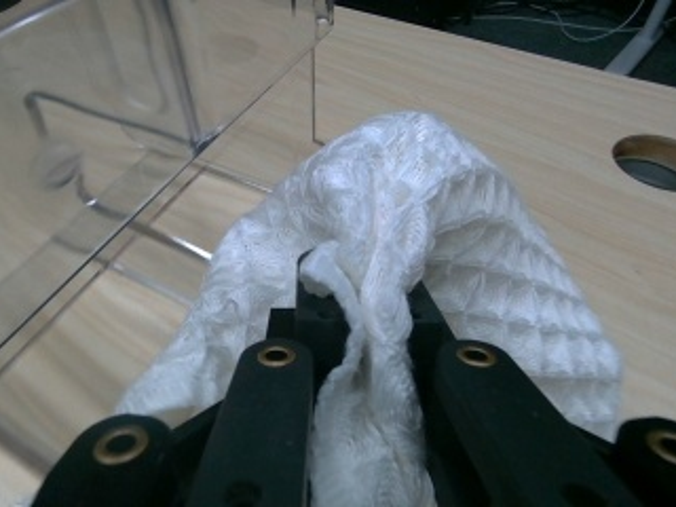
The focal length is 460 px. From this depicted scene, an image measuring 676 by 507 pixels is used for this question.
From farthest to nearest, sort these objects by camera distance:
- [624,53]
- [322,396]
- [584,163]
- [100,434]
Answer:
[624,53] > [584,163] > [322,396] > [100,434]

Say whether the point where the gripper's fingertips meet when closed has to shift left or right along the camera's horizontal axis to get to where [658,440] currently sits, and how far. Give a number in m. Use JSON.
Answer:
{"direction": "right", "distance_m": 0.038}

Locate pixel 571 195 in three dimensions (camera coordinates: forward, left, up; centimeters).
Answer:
(24.6, -12.1, 3.0)

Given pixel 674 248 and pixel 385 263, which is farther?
pixel 674 248

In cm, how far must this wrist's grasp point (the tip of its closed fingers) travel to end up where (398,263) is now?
2.9

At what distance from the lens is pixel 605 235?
0.227 meters

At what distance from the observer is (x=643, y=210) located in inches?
9.38

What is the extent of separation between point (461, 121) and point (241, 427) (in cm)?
27.1

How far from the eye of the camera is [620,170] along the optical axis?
25.9 centimetres

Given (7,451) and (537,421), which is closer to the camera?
(537,421)

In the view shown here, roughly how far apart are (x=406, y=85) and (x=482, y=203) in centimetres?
23.4

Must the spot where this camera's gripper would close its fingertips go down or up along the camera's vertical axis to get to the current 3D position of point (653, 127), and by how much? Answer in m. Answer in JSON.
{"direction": "up", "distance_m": 0.081}

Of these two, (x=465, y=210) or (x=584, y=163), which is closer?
(x=465, y=210)

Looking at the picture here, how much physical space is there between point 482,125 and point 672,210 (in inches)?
4.25

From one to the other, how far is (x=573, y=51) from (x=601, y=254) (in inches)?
65.69

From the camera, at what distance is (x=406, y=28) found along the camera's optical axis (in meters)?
0.377

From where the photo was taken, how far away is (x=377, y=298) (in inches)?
3.26

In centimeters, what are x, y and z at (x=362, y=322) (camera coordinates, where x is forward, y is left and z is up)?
(8.3, -0.4, -1.2)

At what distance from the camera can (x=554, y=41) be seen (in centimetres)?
164.4

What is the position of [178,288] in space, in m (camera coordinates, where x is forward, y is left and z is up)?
(0.208, 0.074, -0.016)

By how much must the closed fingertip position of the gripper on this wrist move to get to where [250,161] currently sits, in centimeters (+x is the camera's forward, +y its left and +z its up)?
(15.5, 5.3, 6.1)

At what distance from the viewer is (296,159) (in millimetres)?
268

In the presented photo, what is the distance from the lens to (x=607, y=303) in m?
0.202

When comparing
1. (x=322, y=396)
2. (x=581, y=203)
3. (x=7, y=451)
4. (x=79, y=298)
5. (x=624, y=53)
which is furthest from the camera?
(x=624, y=53)

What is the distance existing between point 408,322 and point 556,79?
305mm

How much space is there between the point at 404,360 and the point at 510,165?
8.34 inches

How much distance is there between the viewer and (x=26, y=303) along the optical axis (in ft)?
0.659
